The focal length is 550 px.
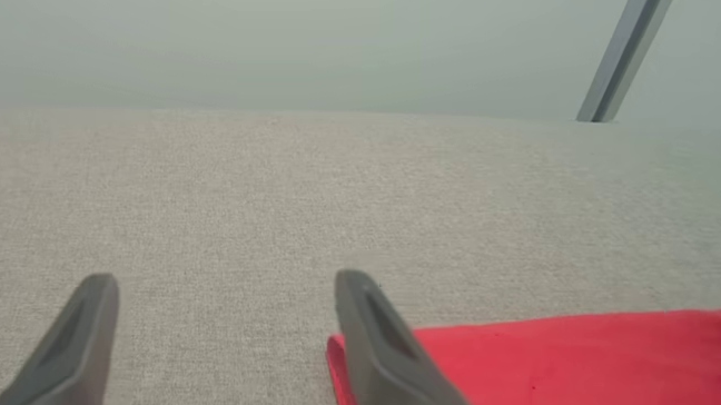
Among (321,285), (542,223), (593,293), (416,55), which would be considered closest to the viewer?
(321,285)

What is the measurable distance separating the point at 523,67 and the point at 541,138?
40.6 centimetres

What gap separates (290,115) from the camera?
1.599ft

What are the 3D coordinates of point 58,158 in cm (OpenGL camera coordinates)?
(-20.9, 3.2, -35.2)

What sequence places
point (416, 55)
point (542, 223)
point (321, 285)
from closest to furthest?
1. point (321, 285)
2. point (542, 223)
3. point (416, 55)

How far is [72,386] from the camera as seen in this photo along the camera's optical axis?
2.64 inches

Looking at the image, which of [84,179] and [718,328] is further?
[84,179]

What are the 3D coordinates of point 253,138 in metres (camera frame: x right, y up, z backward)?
(-0.083, 0.049, -0.423)

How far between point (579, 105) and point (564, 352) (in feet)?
2.441

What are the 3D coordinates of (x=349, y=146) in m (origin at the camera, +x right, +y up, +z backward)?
(-0.010, 0.042, -0.434)

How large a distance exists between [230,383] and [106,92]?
640 millimetres

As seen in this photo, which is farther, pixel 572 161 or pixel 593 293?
pixel 572 161

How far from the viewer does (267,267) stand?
28.8cm

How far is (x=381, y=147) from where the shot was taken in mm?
442

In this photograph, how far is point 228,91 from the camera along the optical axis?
78.7 centimetres

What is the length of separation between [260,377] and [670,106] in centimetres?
92.9

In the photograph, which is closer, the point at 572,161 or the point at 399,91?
the point at 572,161

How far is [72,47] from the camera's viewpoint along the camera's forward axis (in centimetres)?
70.0

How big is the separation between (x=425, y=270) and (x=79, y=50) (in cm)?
62.4

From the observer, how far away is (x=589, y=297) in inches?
12.50

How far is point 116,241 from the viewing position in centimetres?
28.3

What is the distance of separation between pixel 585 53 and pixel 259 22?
1.554ft

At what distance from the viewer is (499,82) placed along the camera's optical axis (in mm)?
882
